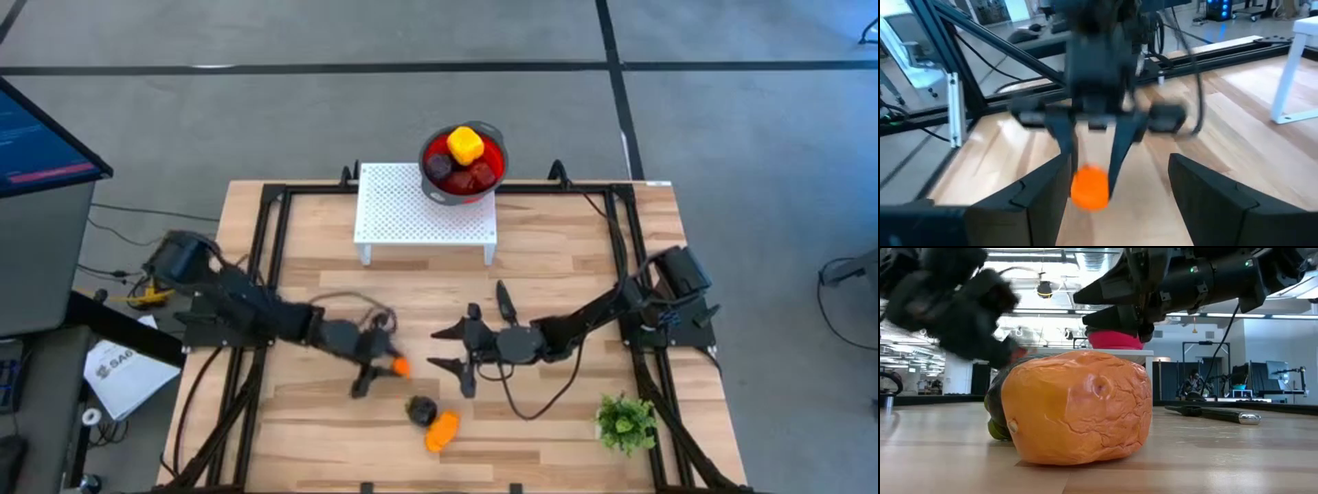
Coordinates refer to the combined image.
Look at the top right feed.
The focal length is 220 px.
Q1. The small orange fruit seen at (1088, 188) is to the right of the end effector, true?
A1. no

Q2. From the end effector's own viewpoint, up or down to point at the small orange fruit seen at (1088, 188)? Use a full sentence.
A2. To point right at the small orange fruit seen at (1088, 188), the image-frame shift for the gripper is down.

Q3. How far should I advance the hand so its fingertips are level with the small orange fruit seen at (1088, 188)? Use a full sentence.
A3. Along the gripper's pointing direction, the small orange fruit seen at (1088, 188) lies ahead of the fingertips by 6.5 centimeters.

